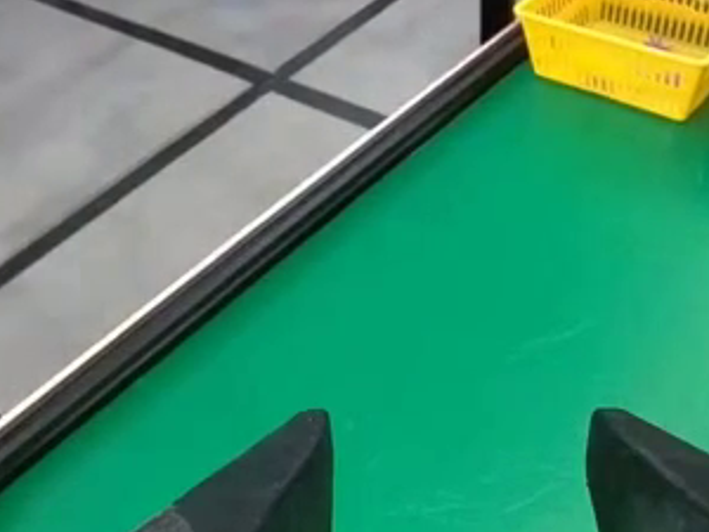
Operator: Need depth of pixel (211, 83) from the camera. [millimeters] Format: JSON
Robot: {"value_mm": 2737}
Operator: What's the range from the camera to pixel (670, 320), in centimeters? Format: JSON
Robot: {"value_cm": 43.1}
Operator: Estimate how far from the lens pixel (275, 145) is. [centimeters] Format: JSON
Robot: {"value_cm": 239.4}
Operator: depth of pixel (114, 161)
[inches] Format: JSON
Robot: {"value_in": 97.6}
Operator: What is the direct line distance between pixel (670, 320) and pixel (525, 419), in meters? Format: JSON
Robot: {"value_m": 0.109}
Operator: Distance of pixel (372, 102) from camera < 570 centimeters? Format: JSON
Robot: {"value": true}
